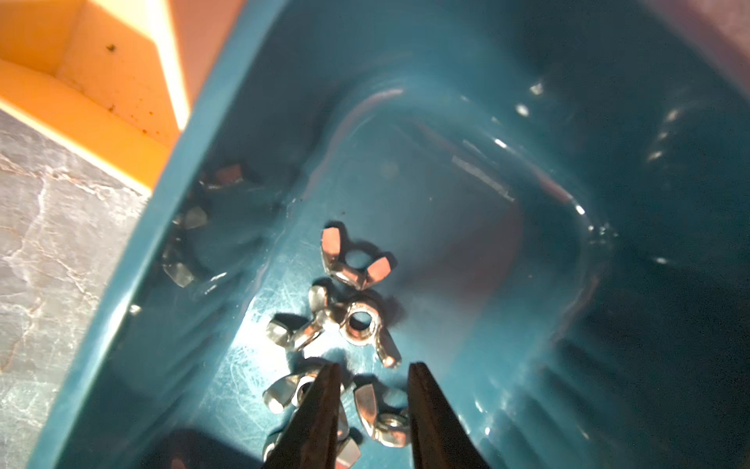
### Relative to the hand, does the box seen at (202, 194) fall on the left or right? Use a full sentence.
For alignment with the box seen at (202, 194), the direction of travel is left.

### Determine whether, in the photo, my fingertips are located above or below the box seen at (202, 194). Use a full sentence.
The fingertips appear below the box seen at (202, 194) in the photo.

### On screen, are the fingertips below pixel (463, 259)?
Yes.

